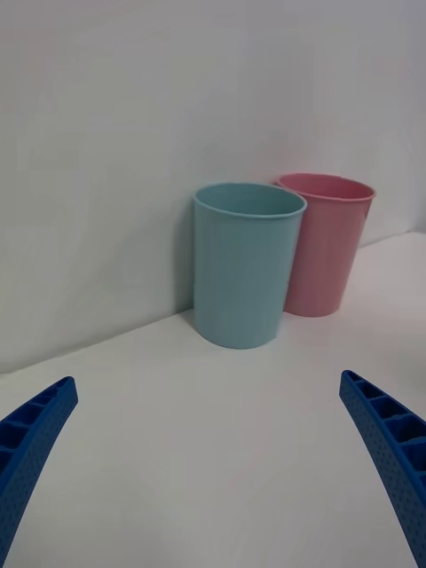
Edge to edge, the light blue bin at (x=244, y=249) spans 14.0 centimeters.
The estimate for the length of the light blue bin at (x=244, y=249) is 26.5 centimeters.
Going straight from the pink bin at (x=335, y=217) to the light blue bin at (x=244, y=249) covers 17.7 centimeters.
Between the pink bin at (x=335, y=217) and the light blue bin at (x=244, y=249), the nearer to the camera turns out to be the light blue bin.
